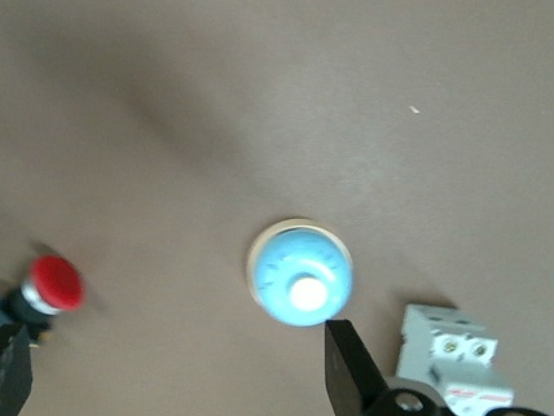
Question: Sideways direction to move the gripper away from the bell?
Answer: left

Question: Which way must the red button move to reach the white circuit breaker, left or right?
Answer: right

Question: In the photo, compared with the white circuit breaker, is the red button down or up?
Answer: up

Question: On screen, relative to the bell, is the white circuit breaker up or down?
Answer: down

